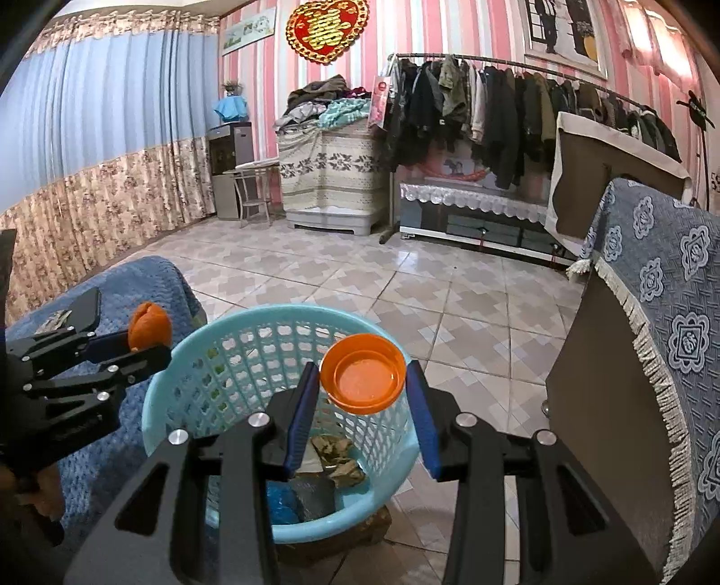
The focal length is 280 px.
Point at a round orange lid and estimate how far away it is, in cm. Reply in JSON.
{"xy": [362, 380], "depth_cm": 13.2}
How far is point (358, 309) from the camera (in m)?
1.211
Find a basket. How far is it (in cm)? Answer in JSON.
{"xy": [180, 360], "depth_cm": 23.9}
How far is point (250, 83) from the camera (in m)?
2.085
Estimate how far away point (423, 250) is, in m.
1.769
